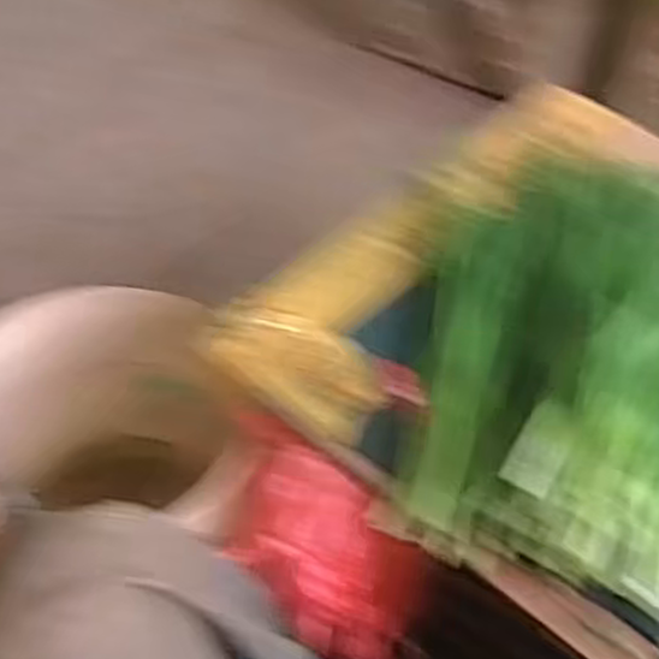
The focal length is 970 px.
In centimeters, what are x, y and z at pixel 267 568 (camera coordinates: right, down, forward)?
(-4.5, 17.3, 69.8)

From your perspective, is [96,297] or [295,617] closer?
[295,617]

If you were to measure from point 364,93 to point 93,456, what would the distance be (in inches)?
35.49

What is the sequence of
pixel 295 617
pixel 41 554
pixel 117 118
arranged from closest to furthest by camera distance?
pixel 41 554 < pixel 295 617 < pixel 117 118

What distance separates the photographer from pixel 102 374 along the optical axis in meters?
0.89

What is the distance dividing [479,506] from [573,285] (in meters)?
0.19

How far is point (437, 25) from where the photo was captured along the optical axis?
155.7 centimetres

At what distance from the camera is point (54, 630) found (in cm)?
47.5

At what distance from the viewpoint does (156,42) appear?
1.69 meters

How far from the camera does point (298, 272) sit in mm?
805

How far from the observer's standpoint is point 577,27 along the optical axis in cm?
142.4

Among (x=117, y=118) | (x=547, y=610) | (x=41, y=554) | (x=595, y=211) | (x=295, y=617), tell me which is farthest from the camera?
(x=117, y=118)

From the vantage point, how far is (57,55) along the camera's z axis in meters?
1.61

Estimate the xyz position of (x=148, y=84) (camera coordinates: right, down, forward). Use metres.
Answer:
(-0.297, -0.402, 1.604)

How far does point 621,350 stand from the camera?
0.67 meters

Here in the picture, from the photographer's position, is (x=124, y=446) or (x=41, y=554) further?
(x=124, y=446)

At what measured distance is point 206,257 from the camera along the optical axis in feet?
4.39

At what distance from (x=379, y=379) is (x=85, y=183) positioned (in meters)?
0.83

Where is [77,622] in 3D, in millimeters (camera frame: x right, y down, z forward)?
(-124, 145, 479)

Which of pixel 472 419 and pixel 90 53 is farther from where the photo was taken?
pixel 90 53

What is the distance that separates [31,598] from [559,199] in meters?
0.55

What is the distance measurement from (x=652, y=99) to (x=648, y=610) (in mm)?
983

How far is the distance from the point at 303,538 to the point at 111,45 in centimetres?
120.9
